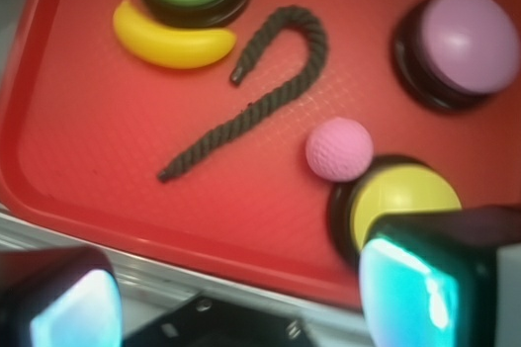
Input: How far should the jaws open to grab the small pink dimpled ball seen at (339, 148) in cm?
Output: About 4.2 cm across.
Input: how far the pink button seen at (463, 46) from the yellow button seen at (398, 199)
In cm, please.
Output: Roughly 10.8 cm.
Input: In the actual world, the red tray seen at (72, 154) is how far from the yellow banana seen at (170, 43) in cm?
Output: Somewhere around 10.6 cm.
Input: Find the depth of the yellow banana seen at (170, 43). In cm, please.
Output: Depth: 21.3 cm.
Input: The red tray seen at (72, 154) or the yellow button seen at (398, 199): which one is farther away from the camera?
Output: The more distant is the red tray.
